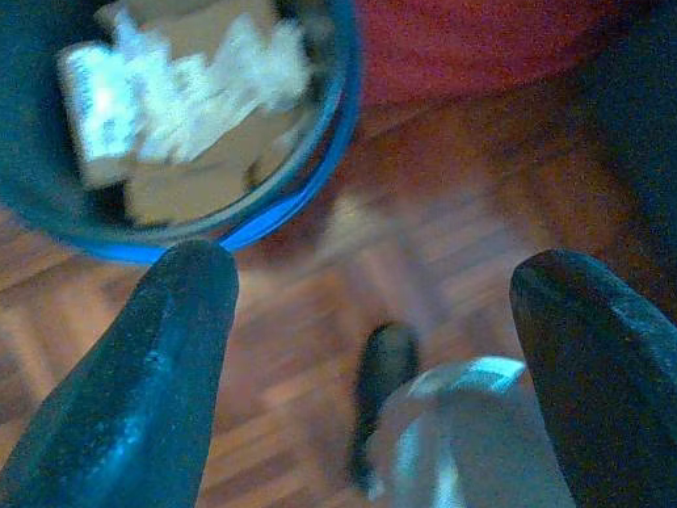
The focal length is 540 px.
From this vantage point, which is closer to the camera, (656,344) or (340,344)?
(656,344)

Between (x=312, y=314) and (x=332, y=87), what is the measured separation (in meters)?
0.324

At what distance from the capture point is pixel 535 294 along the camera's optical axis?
0.307 ft

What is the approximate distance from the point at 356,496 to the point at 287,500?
80 mm

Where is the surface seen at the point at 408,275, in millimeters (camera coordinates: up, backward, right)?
(-26, -641, 84)

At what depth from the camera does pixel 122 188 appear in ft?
1.564

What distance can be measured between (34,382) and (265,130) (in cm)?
42.6

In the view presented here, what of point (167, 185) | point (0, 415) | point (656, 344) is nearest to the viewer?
point (656, 344)

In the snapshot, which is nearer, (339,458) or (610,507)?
(610,507)

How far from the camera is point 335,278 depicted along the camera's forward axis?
0.639 metres

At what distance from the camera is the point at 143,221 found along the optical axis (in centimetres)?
43.7

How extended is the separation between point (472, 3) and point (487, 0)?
0.015m

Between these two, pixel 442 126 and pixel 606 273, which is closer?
pixel 606 273

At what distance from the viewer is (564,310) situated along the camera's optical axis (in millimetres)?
83

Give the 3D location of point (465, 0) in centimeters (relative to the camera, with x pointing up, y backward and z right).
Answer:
(22.7, -46.8, 11.3)

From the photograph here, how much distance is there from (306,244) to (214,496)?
0.316 meters

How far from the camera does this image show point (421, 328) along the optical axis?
0.638 meters

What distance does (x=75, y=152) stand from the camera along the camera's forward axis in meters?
0.482

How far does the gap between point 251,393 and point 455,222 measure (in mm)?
320

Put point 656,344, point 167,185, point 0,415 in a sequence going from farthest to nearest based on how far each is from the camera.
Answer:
point 0,415, point 167,185, point 656,344

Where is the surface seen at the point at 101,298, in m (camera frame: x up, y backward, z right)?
(-0.054, -0.633, -0.287)

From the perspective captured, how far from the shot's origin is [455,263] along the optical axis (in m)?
0.643

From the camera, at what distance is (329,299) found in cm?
63.7
